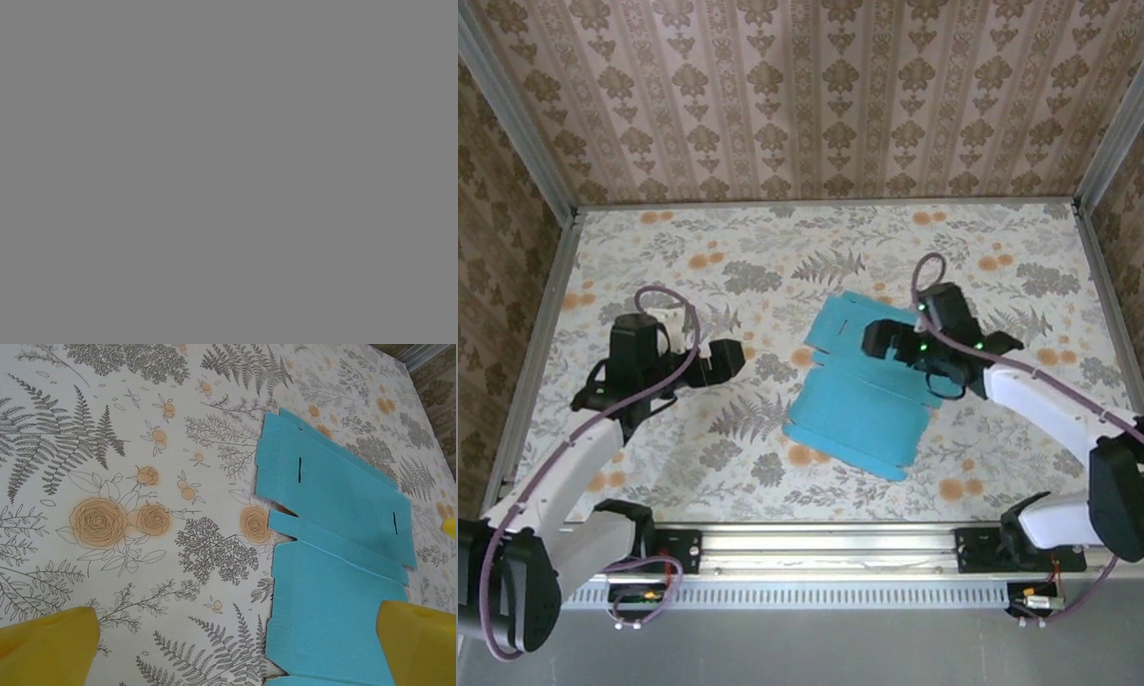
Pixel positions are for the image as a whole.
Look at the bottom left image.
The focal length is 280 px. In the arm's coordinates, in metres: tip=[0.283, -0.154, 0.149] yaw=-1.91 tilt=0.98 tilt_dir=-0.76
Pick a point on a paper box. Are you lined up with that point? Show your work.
Paper box: at (335, 522)
Where the gripper would land if lowered straight down: (137, 627)
Error right in the picture ≈ 0.232 m
Error up in the picture ≈ 0.125 m
Picture right, in the arm's axes = (cos(yaw), sin(yaw)) = (cos(-1.91), sin(-1.91)) = (-0.333, -0.943)
Picture up, in the arm's axes = (-sin(yaw), cos(yaw)) = (0.943, -0.333)
Move = error right * picture right + error up * picture up = 0.232 * (-0.333, -0.943) + 0.125 * (0.943, -0.333) = (0.041, -0.260) m
Goal = tip + move = (0.283, -0.154) + (0.041, -0.260) = (0.324, -0.414) m
Length of the move = sqrt(0.041^2 + (-0.260)^2) = 0.263 m
Lined up (within 0.02 m)? 0.263 >= 0.02, so no
